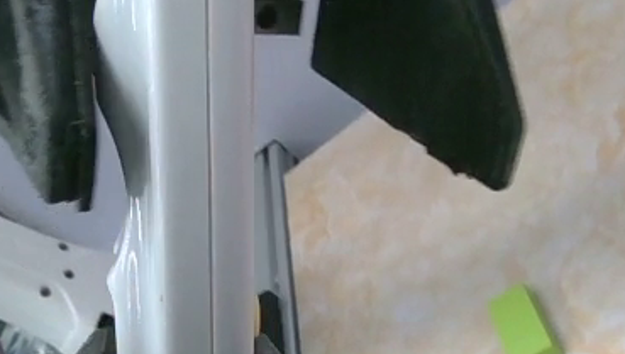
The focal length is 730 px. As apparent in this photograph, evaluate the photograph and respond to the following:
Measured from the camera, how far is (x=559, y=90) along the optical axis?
539 mm

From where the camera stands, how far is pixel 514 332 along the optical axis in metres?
0.42

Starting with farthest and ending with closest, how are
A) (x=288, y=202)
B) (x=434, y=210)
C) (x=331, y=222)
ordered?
(x=288, y=202)
(x=331, y=222)
(x=434, y=210)

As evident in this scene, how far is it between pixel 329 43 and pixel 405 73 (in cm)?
3.1

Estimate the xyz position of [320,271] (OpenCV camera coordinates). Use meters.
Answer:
(0.005, 0.078, 0.599)

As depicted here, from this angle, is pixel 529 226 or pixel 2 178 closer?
pixel 529 226

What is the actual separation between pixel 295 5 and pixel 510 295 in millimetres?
297

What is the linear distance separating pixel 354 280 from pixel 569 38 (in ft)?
0.76

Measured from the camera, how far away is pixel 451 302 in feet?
1.60

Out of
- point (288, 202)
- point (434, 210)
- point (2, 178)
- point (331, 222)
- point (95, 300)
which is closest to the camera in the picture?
point (95, 300)

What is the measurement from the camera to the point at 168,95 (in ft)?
0.29

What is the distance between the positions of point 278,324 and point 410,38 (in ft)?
1.53

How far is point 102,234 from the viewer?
0.84m

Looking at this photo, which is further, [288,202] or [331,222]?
[288,202]

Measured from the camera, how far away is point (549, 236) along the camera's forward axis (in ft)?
1.53

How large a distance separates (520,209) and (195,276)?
42.9 cm

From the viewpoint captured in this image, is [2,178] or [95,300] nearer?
[95,300]

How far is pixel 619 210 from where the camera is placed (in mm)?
447

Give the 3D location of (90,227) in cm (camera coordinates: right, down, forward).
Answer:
(-26.0, 5.9, 83.1)

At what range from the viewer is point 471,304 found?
1.557 ft

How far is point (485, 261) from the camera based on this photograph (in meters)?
0.49

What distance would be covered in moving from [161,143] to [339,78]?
8.3 cm

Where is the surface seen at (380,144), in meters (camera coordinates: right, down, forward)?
(0.055, -0.026, 0.649)
